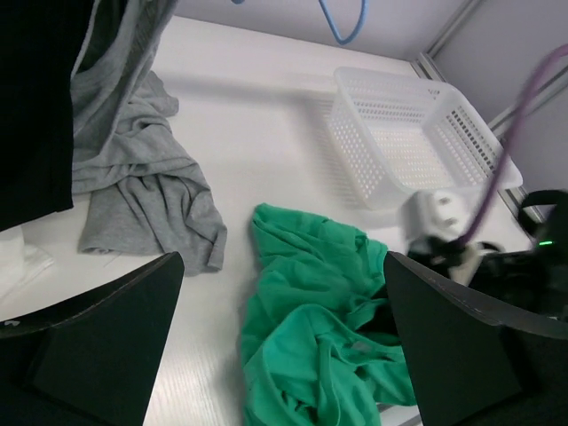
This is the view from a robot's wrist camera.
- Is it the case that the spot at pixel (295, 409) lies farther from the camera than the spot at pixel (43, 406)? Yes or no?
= yes
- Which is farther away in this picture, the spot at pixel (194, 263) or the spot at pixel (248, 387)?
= spot at pixel (194, 263)
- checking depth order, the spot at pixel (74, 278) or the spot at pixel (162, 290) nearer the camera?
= spot at pixel (162, 290)
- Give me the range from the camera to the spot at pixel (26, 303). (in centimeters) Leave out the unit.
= 32.7
